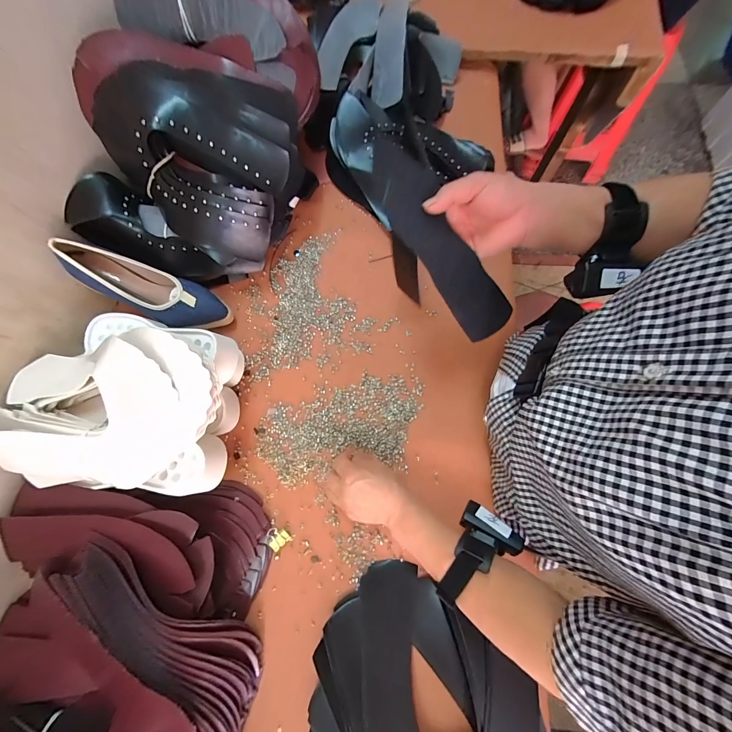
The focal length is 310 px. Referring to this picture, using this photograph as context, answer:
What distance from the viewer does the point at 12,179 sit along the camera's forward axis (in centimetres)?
40.3

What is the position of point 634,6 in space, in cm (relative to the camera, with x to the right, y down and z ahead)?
(62.7, -83.9, 72.5)

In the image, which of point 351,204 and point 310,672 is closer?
point 310,672

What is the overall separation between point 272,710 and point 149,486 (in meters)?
0.310

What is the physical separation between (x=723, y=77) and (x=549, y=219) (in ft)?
7.307

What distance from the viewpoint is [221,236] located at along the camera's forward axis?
0.467m

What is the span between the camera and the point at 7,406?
38.8cm

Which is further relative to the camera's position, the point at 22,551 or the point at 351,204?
the point at 351,204

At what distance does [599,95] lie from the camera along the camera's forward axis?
782 millimetres

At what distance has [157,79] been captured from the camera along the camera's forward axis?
0.425m

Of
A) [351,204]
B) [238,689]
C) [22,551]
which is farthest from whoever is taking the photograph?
[351,204]

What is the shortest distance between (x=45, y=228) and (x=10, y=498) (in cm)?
36.4

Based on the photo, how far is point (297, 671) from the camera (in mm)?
387

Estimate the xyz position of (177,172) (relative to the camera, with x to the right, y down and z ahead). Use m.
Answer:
(-0.273, -0.279, 0.449)

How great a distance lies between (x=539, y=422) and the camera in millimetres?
269

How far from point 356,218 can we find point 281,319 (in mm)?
242

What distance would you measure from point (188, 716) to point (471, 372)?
0.531 m

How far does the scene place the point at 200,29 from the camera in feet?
1.488

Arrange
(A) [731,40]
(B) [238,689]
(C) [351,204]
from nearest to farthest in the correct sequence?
(B) [238,689] < (C) [351,204] < (A) [731,40]

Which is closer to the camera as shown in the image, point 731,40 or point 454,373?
point 454,373

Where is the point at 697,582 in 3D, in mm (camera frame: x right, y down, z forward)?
(171, 111, 159)

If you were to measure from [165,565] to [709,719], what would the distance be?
1.565 feet

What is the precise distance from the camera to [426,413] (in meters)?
0.477
